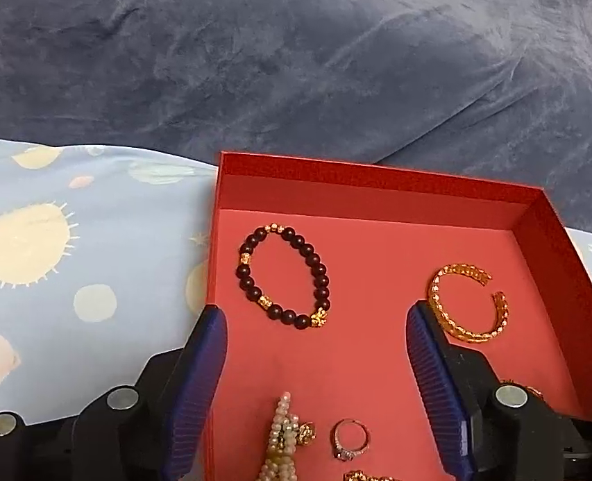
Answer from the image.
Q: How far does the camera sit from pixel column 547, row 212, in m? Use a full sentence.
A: In this image, the depth of pixel column 547, row 212 is roughly 0.284 m.
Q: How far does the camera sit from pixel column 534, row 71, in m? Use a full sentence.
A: In this image, the depth of pixel column 534, row 71 is roughly 0.672 m.
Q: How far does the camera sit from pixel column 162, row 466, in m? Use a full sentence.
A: In this image, the depth of pixel column 162, row 466 is roughly 0.068 m.
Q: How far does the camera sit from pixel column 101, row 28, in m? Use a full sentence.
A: In this image, the depth of pixel column 101, row 28 is roughly 0.594 m.
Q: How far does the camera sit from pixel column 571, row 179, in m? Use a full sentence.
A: In this image, the depth of pixel column 571, row 179 is roughly 0.768 m.
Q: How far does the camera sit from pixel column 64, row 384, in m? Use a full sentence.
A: In this image, the depth of pixel column 64, row 384 is roughly 0.188 m.
